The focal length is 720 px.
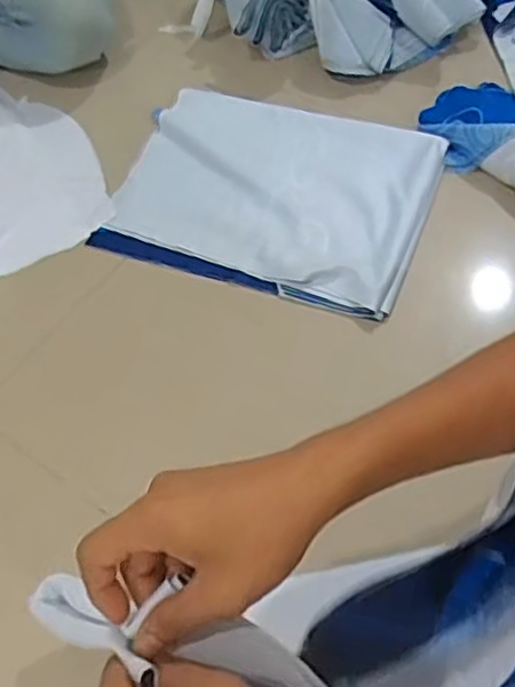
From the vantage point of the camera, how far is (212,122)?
98.6 cm

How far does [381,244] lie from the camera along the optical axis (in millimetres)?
834

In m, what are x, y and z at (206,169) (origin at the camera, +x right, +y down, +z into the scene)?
(-0.068, -0.233, 0.938)

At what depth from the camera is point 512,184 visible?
2.810 ft

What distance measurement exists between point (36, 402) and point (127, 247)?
0.215m

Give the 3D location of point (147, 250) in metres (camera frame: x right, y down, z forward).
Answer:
(-0.137, -0.118, 0.895)

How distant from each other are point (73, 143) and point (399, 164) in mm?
468

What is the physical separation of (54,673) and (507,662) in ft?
1.192

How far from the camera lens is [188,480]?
1.299ft

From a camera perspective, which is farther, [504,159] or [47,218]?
[47,218]

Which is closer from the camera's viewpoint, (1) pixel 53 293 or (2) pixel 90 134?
(1) pixel 53 293

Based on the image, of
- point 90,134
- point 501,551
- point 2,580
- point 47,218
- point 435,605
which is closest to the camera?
point 435,605

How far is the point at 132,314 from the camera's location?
870 millimetres

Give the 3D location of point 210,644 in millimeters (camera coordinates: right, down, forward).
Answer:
(-25, 161, 418)

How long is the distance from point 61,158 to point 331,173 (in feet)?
1.275

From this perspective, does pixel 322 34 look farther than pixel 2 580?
Yes

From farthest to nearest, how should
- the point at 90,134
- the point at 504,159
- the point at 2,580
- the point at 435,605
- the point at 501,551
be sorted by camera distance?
1. the point at 90,134
2. the point at 504,159
3. the point at 2,580
4. the point at 501,551
5. the point at 435,605

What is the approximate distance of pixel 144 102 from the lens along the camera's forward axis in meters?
1.075

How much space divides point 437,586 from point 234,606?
213 millimetres

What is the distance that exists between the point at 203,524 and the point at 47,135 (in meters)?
0.817

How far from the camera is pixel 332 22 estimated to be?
962 millimetres

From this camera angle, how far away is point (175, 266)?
2.883ft

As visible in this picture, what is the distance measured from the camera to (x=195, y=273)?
87.1cm
